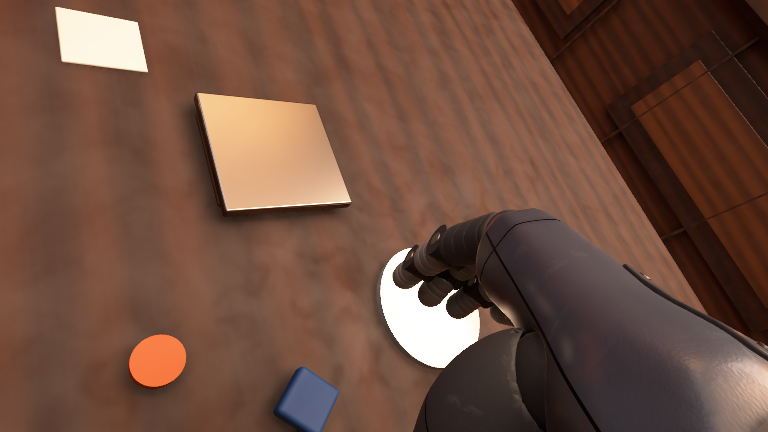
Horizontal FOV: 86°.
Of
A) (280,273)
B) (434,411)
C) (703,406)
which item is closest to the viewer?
(703,406)

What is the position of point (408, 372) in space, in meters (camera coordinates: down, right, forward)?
(0.114, 0.018, 0.300)

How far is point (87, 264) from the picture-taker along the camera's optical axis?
225mm

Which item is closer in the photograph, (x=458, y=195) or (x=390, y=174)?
(x=390, y=174)

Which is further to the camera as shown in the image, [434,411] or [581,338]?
[434,411]

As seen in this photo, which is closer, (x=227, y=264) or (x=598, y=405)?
(x=598, y=405)

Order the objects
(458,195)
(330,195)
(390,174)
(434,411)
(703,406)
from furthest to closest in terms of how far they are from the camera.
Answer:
(458,195) → (390,174) → (330,195) → (434,411) → (703,406)

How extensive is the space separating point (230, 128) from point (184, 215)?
0.074m

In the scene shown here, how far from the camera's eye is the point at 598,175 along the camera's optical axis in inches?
25.92

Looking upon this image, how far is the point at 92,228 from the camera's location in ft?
0.769

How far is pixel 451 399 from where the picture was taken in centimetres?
9.7

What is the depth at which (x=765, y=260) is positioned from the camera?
4.154ft

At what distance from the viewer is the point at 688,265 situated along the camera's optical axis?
4.739 feet

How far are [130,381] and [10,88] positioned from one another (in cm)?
18.9

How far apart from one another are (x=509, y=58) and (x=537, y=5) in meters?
1.370

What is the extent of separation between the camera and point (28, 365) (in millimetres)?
193

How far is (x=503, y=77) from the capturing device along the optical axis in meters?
0.642

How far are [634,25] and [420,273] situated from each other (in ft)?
5.760

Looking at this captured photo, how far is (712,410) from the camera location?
0.198 ft

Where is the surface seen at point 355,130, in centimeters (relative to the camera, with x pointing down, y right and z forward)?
(-8.2, -2.7, 39.6)

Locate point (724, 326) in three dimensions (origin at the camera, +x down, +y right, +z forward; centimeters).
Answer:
(2.0, 6.1, 7.5)

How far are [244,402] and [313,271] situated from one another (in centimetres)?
9.6

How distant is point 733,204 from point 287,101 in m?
1.540
